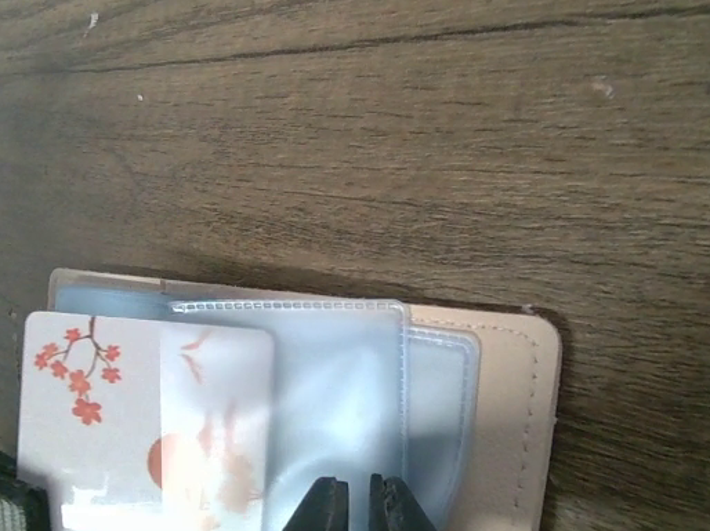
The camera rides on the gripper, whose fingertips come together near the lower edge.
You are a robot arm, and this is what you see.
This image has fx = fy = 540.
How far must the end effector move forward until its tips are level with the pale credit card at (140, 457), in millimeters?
16 millimeters
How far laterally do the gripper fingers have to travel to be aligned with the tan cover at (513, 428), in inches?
1.0 inches right
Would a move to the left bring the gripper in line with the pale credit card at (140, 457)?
Yes
